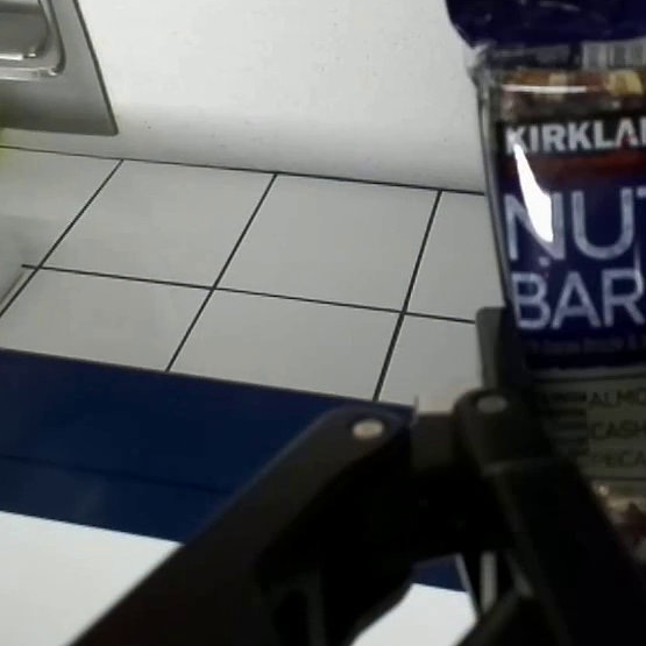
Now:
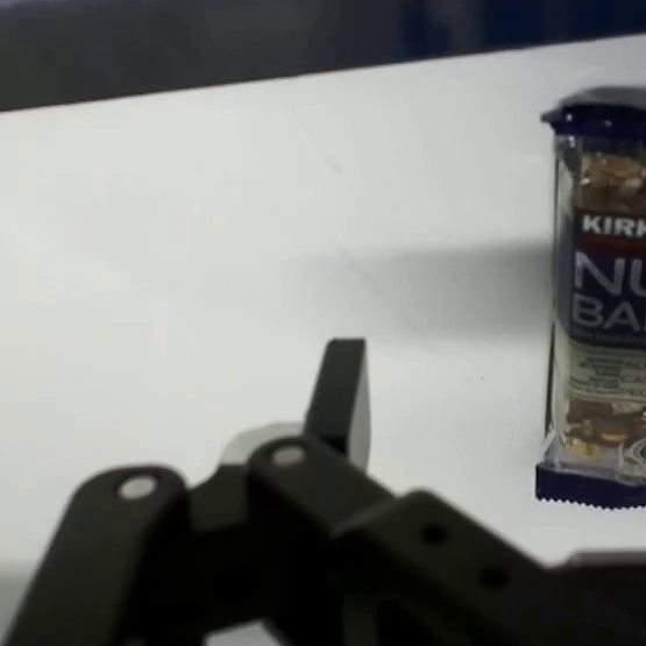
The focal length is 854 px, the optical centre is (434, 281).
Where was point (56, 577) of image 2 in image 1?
on the gripper
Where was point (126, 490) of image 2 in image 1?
on the gripper
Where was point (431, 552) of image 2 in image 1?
on the gripper
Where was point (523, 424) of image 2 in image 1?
out of view
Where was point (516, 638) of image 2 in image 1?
on the gripper
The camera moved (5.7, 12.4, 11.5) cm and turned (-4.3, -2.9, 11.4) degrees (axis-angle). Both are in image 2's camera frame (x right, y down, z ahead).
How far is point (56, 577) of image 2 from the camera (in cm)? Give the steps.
Match in image 1: it moves with the camera, so can't triangulate
Estimated depth ~ 9.3 cm
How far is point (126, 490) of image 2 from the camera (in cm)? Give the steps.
Match in image 1: it moves with the camera, so can't triangulate
Estimated depth ~ 10.6 cm
